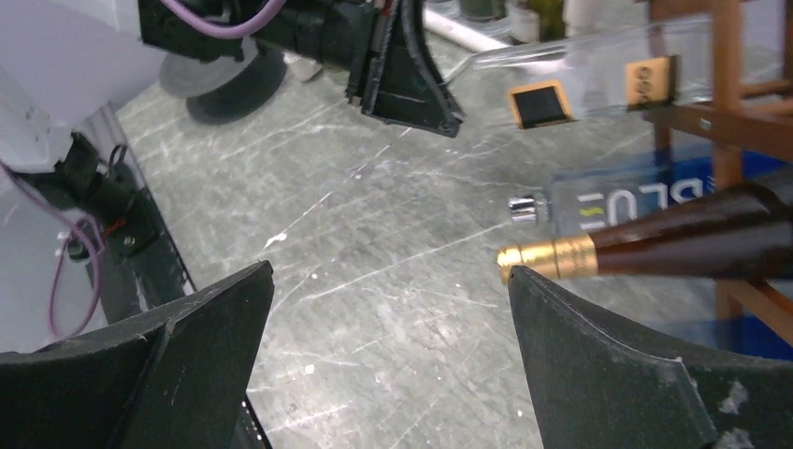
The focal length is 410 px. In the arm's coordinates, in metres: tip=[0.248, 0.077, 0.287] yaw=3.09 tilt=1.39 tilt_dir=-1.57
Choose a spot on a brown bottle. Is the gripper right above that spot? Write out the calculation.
Brown bottle: pixel (719, 238)
Where the gripper would land: (475, 382)
Offset right in the image ≈ 0.168 m
Offset up in the image ≈ 0.055 m
Image right, in the arm's axes = (cos(yaw), sin(yaw)) = (cos(3.09), sin(3.09)) = (-0.999, 0.052)
Image up, in the arm's axes = (-sin(yaw), cos(yaw)) = (-0.052, -0.999)
Move = offset right × image right + offset up × image up = 0.168 × (-0.999, 0.052) + 0.055 × (-0.052, -0.999) = (-0.171, -0.046) m
Goal = tip + move = (0.248, 0.077) + (-0.171, -0.046) = (0.077, 0.031) m
Length of the move = √((-0.171)² + (-0.046)²) = 0.177 m
Lined up (within 0.02 m)? 0.177 ≥ 0.02, so no
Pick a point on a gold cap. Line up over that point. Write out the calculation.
Gold cap: pixel (563, 257)
Where the gripper would land: (475, 382)
Offset right in the image ≈ 0.079 m
Offset up in the image ≈ 0.055 m
Image right, in the arm's axes = (cos(yaw), sin(yaw)) = (cos(3.09), sin(3.09)) = (-0.999, 0.052)
Image up, in the arm's axes = (-sin(yaw), cos(yaw)) = (-0.052, -0.999)
Move = offset right × image right + offset up × image up = 0.079 × (-0.999, 0.052) + 0.055 × (-0.052, -0.999) = (-0.082, -0.051) m
Goal = tip + move = (0.248, 0.077) + (-0.082, -0.051) = (0.166, 0.026) m
Length of the move = √((-0.082)² + (-0.051)²) = 0.097 m
Lined up to begin with (within 0.02 m)? 0.097 ≥ 0.02, so no
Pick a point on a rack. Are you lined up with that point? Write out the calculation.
Rack: pixel (753, 128)
Where the gripper would land: (475, 382)
Offset right in the image ≈ 0.191 m
Offset up in the image ≈ 0.106 m
Image right, in the arm's axes = (cos(yaw), sin(yaw)) = (cos(3.09), sin(3.09)) = (-0.999, 0.052)
Image up, in the arm's axes = (-sin(yaw), cos(yaw)) = (-0.052, -0.999)
Move = offset right × image right + offset up × image up = 0.191 × (-0.999, 0.052) + 0.106 × (-0.052, -0.999) = (-0.196, -0.096) m
Goal = tip + move = (0.248, 0.077) + (-0.196, -0.096) = (0.052, -0.019) m
Length of the move = √((-0.196)² + (-0.096)²) = 0.218 m
Lined up (within 0.02 m)? 0.218 ≥ 0.02, so no
